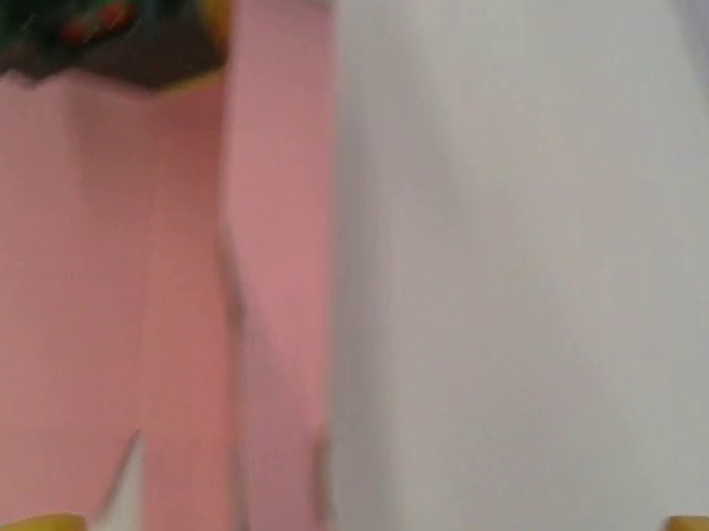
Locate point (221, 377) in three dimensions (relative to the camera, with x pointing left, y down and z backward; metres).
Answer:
(0.054, 0.046, -0.300)

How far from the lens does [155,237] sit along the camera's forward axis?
30.2 cm

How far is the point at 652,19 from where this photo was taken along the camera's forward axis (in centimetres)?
49.6

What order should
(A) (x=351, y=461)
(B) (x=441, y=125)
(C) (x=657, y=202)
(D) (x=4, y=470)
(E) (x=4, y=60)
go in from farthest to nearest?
(C) (x=657, y=202) > (B) (x=441, y=125) > (A) (x=351, y=461) > (D) (x=4, y=470) > (E) (x=4, y=60)

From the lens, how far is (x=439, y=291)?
1.198 feet

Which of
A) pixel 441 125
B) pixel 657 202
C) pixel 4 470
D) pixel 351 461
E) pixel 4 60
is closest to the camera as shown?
pixel 4 60

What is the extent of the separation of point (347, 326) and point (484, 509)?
0.362ft

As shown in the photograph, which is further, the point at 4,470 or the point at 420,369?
the point at 420,369

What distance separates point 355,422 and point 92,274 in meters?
0.129

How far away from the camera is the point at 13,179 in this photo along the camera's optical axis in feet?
0.925

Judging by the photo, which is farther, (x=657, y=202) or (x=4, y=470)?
(x=657, y=202)

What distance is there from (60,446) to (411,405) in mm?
154

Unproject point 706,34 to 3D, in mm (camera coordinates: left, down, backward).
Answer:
(-256, -168, -520)

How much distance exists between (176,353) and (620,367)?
24.9 centimetres

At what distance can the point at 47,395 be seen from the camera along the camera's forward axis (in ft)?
0.885

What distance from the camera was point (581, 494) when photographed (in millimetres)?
374

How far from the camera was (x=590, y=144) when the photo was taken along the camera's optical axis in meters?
0.439

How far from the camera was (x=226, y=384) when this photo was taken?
0.300 meters

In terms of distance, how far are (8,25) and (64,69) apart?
19mm

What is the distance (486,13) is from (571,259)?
153 mm

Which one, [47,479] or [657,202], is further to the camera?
[657,202]

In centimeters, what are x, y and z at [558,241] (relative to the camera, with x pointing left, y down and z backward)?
(-11.5, -1.4, -40.9)

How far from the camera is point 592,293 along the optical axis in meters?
0.411
